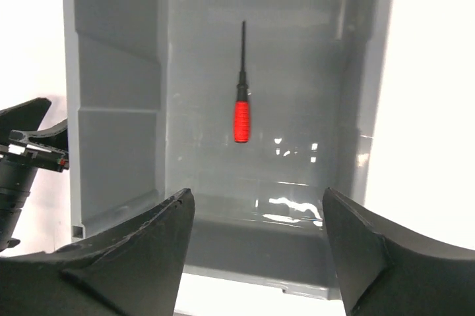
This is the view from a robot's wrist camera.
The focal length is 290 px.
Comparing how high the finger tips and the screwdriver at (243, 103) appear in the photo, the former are lower.
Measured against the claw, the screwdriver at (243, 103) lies left.
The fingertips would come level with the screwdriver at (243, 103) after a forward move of 23 cm.
